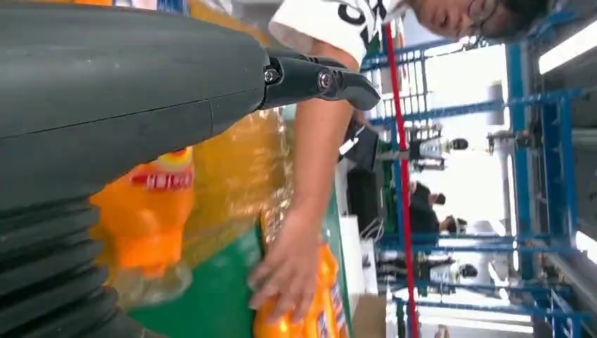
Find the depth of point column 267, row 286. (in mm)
approx. 412 mm
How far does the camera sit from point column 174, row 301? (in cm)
approx. 30.7 cm
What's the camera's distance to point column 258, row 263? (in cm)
approx. 47.5 cm
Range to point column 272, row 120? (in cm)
approx. 51.7 cm
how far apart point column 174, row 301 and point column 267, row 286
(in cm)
approx. 13.6 cm
